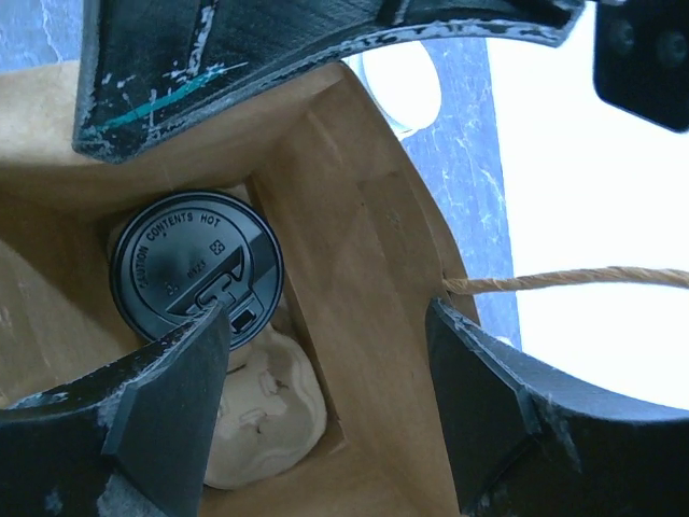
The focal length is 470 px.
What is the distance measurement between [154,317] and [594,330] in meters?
0.625

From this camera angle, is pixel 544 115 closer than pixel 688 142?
No

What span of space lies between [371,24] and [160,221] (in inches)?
6.41

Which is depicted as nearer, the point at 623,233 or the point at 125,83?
the point at 125,83

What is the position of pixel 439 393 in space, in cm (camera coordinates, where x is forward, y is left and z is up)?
(13.0, -2.6, -3.8)

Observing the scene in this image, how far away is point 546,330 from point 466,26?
686mm

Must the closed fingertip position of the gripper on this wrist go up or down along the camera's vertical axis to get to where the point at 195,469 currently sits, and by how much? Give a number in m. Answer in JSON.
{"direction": "down", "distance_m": 0.033}

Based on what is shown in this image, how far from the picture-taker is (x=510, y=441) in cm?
8.0

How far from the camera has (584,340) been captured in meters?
0.670

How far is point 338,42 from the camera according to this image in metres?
0.107

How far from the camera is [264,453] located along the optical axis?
11.72 inches

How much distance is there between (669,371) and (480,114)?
0.442m

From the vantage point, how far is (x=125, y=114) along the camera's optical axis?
110 millimetres

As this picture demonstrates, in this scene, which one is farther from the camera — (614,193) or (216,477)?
(614,193)

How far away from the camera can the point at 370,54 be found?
1.180ft

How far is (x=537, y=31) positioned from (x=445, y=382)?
0.288 feet

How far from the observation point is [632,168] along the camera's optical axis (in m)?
0.641

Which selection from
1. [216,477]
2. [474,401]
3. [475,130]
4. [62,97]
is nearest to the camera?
[474,401]

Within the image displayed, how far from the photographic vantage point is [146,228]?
22.7 cm

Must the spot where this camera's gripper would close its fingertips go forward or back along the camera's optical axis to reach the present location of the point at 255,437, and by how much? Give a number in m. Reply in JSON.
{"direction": "forward", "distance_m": 0.147}

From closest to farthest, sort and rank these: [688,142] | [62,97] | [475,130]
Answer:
[62,97]
[688,142]
[475,130]

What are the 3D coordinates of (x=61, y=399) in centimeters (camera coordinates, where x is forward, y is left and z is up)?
(7.5, 4.6, -2.3)

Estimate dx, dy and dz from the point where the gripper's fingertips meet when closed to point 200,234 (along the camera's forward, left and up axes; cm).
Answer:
(9.0, 6.9, 3.0)

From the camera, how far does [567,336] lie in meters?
0.687

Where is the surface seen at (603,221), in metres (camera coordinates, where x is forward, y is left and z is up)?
(0.663, -0.365, 0.052)

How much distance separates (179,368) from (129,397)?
0.073 ft

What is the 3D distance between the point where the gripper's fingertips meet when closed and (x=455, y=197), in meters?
0.539
